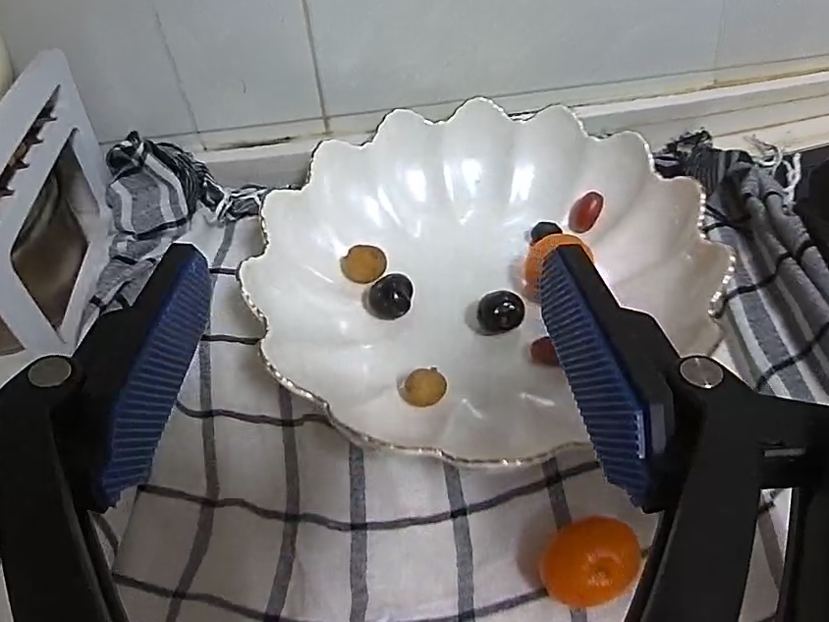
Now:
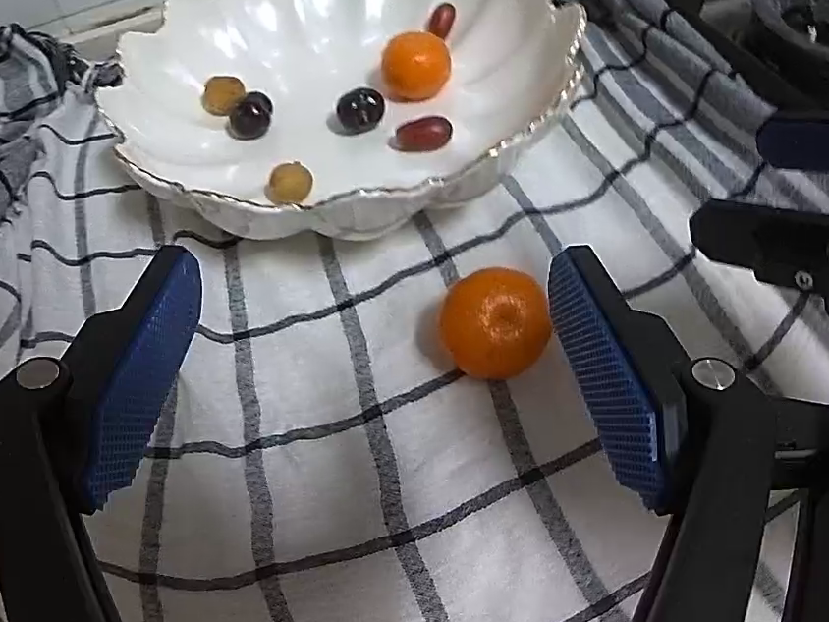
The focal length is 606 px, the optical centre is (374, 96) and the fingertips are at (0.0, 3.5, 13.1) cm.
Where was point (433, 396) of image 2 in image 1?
[522, 608]
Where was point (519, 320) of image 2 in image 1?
[612, 570]
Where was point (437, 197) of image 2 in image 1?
[561, 427]
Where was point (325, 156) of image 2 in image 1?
[460, 356]
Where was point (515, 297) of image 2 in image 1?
[615, 553]
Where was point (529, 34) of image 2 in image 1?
[673, 253]
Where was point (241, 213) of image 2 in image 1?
[373, 417]
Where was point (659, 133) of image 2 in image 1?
[772, 376]
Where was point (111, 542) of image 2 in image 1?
out of view
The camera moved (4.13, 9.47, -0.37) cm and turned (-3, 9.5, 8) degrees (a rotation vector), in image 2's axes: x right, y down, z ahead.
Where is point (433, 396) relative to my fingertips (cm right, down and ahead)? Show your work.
In image 1: (522, 608)
Lens distortion: too large to triangulate
Depth by eye ~ 22.6 cm
Right of the camera ~ 2.4 cm
Down from the camera ~ 12.3 cm
From the fingertips = (right, down, depth) - fingertips = (2.4, 12.3, 22.6) - (0.0, 3.5, 13.1) = (2.4, 8.8, 9.5) cm
If I closed now, would that point be between the fingertips? no
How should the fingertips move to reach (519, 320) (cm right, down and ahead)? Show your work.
In image 1: (612, 570)
Lens distortion: too large to triangulate
Depth by eye ~ 21.7 cm
Right of the camera ~ 5.6 cm
Down from the camera ~ 8.6 cm
From the fingertips = (right, down, depth) - fingertips = (5.6, 8.6, 21.7) - (0.0, 3.5, 13.1) = (5.6, 5.1, 8.6) cm
If I closed now, would that point be between the fingertips? no
